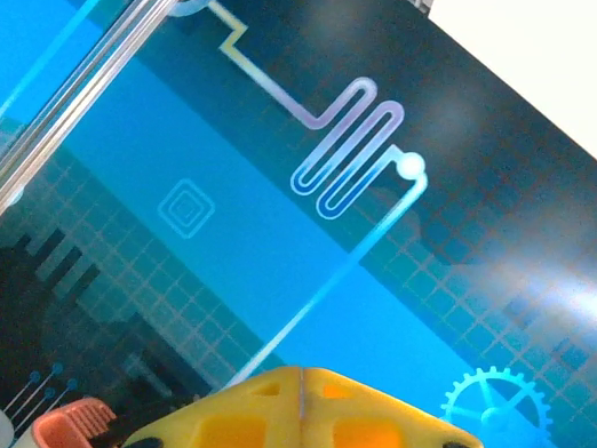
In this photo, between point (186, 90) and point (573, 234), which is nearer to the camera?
point (573, 234)

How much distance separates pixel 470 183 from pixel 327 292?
10.37 inches

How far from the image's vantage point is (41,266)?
735 mm

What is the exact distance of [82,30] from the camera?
0.653 metres

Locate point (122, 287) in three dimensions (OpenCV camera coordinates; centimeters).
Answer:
(-28.5, 10.3, 71.7)

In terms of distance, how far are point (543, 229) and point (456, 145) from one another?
171 mm

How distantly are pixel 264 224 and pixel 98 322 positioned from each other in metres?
0.320

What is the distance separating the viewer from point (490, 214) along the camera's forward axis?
644 millimetres

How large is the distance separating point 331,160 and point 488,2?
7.062 feet

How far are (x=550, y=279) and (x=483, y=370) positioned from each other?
0.163 meters

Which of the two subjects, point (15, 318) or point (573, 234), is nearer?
point (573, 234)

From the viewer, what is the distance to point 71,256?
2.392 ft

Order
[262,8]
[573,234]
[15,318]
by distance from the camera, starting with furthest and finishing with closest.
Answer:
1. [15,318]
2. [262,8]
3. [573,234]

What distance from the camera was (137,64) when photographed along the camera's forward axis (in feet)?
2.349

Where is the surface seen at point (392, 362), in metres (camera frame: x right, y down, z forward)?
(0.141, 0.207, 0.660)

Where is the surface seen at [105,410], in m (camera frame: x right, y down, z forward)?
(-0.272, 0.264, 0.620)

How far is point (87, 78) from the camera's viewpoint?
0.698m

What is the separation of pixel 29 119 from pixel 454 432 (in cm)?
79.8

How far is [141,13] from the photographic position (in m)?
0.689

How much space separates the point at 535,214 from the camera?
636 millimetres

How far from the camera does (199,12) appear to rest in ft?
2.307

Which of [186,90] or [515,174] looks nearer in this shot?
[515,174]

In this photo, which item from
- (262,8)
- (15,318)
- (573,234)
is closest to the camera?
(573,234)
